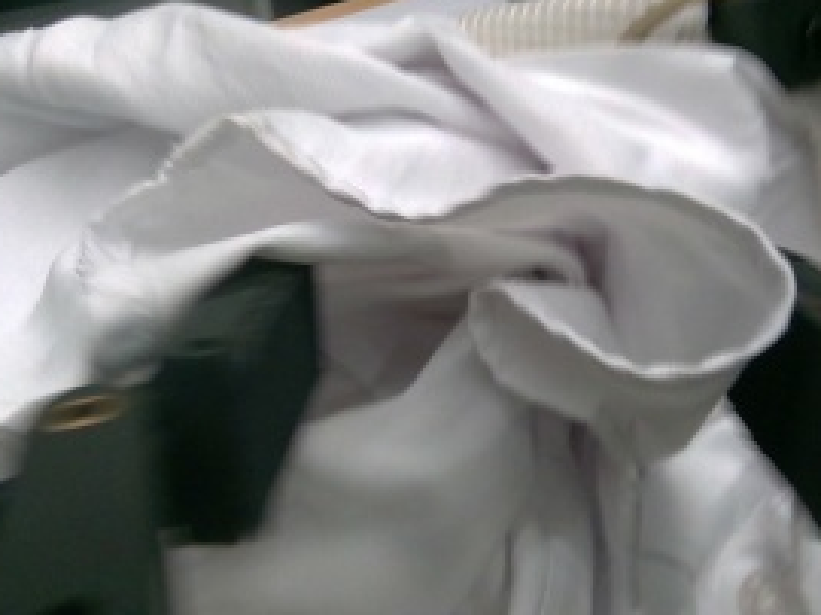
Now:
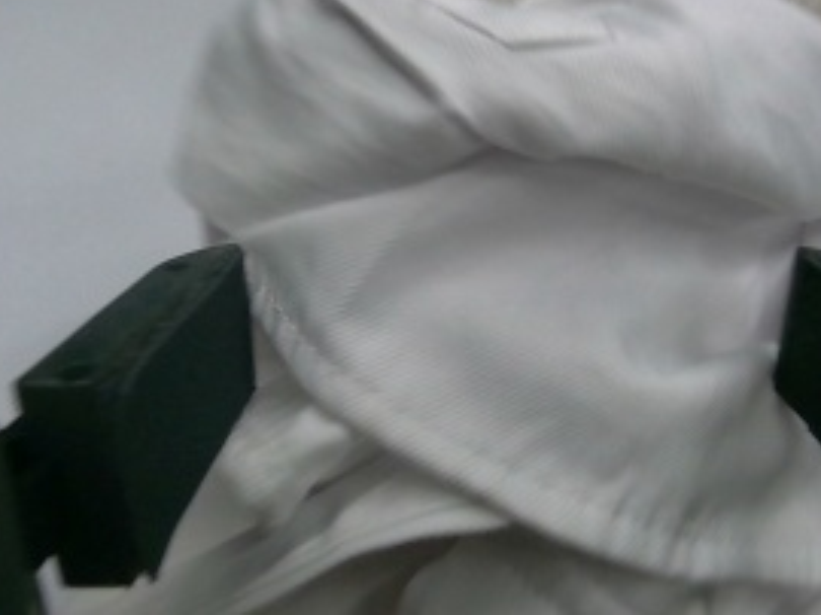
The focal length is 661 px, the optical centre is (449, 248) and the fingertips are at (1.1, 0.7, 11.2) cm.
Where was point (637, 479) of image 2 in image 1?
[392, 444]
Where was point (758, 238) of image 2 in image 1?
[496, 215]
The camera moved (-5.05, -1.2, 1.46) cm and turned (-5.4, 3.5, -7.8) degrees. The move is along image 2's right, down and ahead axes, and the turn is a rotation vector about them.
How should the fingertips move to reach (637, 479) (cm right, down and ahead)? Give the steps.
Match in image 1: (392, 444)
Lens distortion: small
Corrected for the turn = (392, 444) rotated by (5.4, -3.5, 7.8) degrees = (331, 367)
Disparity in x = 331 - 637 = -306 px
Pixels from centre = 331 - 449 = -118 px
Depth = (focal length * move right - pixels from centre * move ahead) / disparity = (661 * (-5.05) - (-118) * 1.46) / (-306) = (-3338.05 - (-172.28)) / (-306) = -3165.77 / (-306) = 10.3 cm
Right of the camera = (x - centre x) * depth / focal length = (637 - 449) * 10.3 / 661 = 2.9 cm
Down from the camera = (y - centre y) * depth / focal length = (479 - 248) * 10.3 / 661 = 3.6 cm
Offset = (right, down, depth) - fingertips = (2.9, 3.6, 10.3) - (1.1, 0.7, 11.2) = (1.8, 2.9, -0.9) cm
Would closing now pinch that exact spot? no
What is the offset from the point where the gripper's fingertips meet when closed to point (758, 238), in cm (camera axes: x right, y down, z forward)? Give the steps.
Match in image 1: (496, 215)
Lens distortion: small
Corrected for the turn = (496, 215) rotated by (5.4, -3.5, 7.8) degrees = (464, 156)
Disparity in x = 464 - 758 = -294 px
Pixels from centre = 464 - 449 = 15 px
Depth = (focal length * move right - pixels from centre * move ahead) / disparity = (661 * (-5.05) - 15 * 1.46) / (-294) = (-3338.05 - 21.9) / (-294) = -3359.95 / (-294) = 11.4 cm
Right of the camera = (x - centre x) * depth / focal length = (758 - 449) * 11.4 / 661 = 5.3 cm
Down from the camera = (y - centre y) * depth / focal length = (238 - 248) * 11.4 / 661 = -0.2 cm
Offset = (right, down, depth) - fingertips = (5.3, -0.2, 11.4) - (1.1, 0.7, 11.2) = (4.2, -0.9, 0.2) cm
Would closing now pinch that exact spot? maybe
